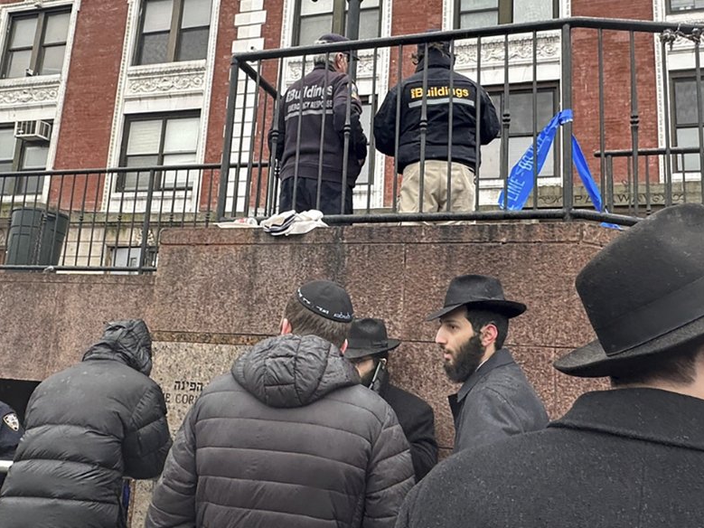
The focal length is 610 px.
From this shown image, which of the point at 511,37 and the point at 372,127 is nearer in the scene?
the point at 372,127

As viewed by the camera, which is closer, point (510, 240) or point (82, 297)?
point (510, 240)

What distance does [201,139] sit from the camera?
17321mm

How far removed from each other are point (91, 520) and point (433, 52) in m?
3.66

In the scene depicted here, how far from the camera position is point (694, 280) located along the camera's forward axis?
117cm

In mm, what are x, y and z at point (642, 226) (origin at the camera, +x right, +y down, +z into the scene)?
(596, -77, 1241)

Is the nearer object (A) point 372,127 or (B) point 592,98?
(A) point 372,127

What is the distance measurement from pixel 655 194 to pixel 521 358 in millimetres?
9260

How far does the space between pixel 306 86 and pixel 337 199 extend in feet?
3.00

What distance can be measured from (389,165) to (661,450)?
1462 cm

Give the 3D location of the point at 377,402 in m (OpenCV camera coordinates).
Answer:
(0.10, 0.52, 2.29)

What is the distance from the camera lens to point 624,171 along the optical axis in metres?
13.4

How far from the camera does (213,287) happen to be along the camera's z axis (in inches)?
165

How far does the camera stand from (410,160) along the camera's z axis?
171 inches

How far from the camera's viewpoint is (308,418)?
2.16m

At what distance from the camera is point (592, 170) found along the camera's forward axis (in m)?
13.5

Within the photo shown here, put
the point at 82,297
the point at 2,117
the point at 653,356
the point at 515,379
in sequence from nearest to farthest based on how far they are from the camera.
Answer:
1. the point at 653,356
2. the point at 515,379
3. the point at 82,297
4. the point at 2,117

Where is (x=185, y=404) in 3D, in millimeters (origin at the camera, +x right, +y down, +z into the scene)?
(-1104, 934, 4065)

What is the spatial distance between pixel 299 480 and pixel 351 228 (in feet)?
6.84

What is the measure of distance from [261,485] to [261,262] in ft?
6.96

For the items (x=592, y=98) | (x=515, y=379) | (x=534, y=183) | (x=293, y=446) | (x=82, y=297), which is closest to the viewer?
(x=293, y=446)

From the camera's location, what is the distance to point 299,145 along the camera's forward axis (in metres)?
4.53

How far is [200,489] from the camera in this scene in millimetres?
2240
